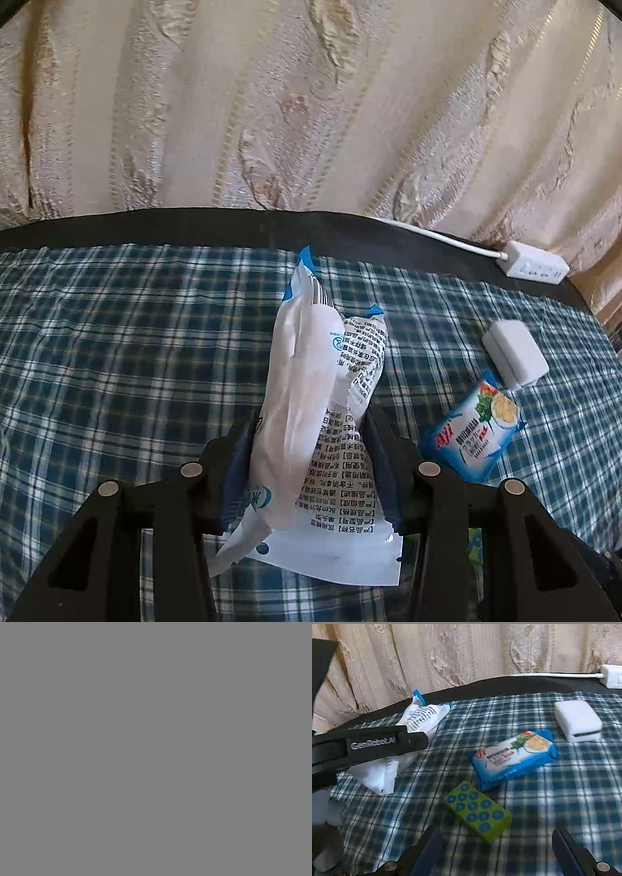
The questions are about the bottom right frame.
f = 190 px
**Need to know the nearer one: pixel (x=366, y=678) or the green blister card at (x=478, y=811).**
green blister card at (x=478, y=811)

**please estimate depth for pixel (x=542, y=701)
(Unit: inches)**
12

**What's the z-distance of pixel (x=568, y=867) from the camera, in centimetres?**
7

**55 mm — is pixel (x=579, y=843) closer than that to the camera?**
no

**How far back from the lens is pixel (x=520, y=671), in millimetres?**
366

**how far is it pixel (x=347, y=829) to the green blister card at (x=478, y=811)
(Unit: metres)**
0.19

